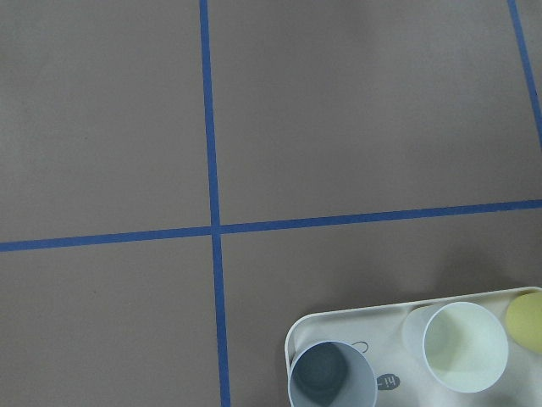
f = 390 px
The surface at (x=211, y=164) sits 464 millimetres from the camera.
The distance between the lens and the grey cup at pixel (x=331, y=377) is 418 millimetres.
Relative to the camera, the surface at (x=414, y=215) sits at a depth of 460 millimetres.
The surface at (x=218, y=380) is at a depth of 416 millimetres.
